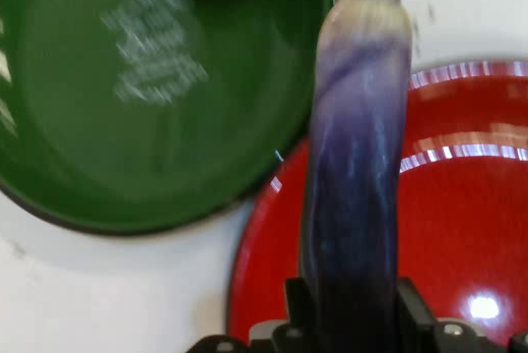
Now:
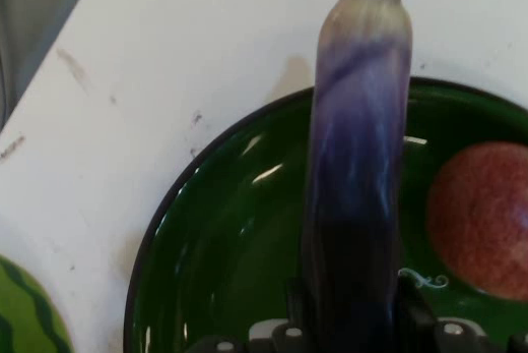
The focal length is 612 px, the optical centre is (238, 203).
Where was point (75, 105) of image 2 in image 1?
out of view
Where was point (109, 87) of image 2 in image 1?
out of view
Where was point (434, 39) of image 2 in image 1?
out of view
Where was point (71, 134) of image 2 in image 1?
out of view
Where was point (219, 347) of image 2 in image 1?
on the gripper
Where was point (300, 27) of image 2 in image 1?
out of view
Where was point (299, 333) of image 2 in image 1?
on the gripper
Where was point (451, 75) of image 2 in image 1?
out of view
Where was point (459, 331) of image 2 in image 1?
on the gripper
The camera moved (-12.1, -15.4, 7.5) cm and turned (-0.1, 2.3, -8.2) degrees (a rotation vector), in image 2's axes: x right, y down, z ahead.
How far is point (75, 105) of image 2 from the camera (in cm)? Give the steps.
Match in image 1: out of view, so can't triangulate
Depth ≈ 32.4 cm
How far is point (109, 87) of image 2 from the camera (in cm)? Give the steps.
Match in image 1: out of view, so can't triangulate
Depth ≈ 32.4 cm
